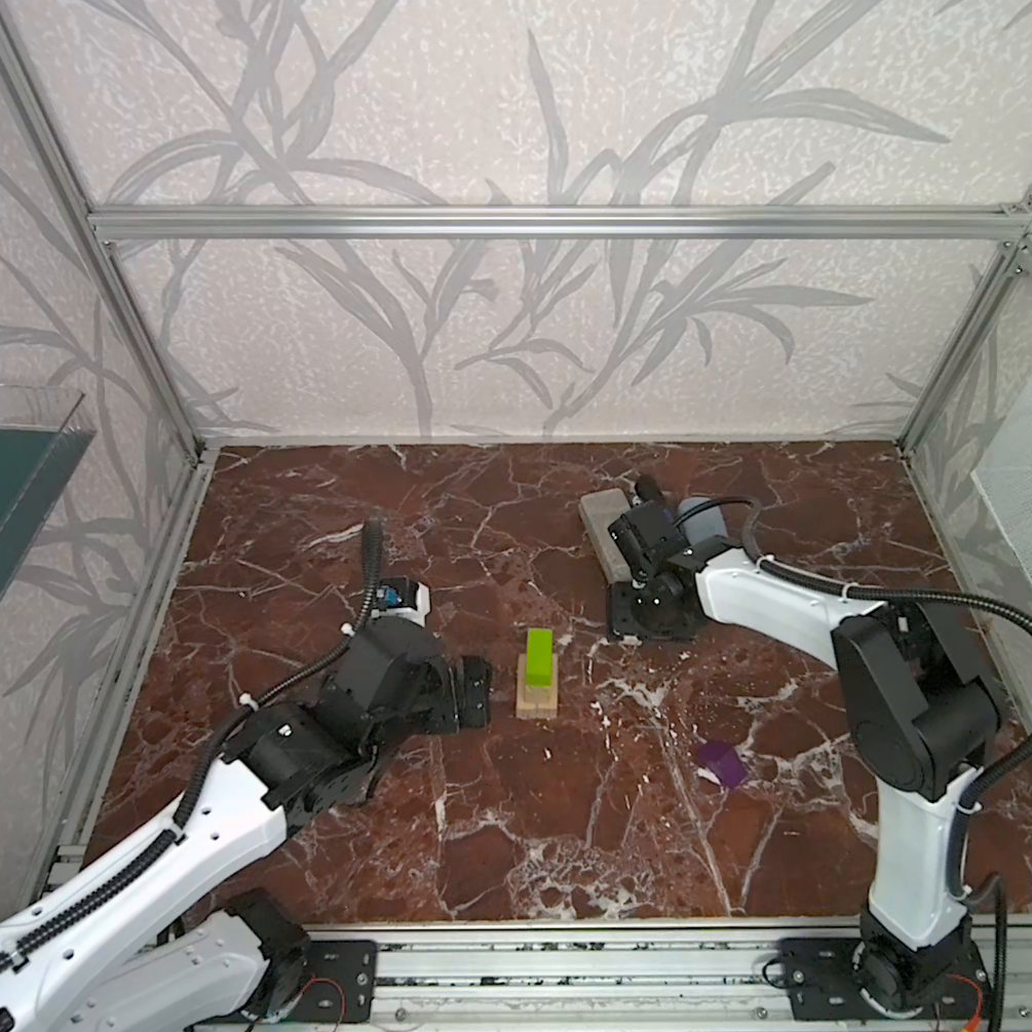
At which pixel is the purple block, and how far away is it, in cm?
(720, 756), 88.9 cm
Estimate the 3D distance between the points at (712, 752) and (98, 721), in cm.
78.6
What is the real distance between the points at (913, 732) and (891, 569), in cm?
62.7
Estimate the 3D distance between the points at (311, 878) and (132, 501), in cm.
61.9
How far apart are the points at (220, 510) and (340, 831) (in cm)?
53.5
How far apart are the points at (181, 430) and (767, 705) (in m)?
0.989
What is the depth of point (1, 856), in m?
0.830
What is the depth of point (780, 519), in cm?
115.5
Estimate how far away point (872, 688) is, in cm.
52.4
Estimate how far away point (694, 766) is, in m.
0.899
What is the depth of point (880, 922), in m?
0.660
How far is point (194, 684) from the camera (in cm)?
97.0
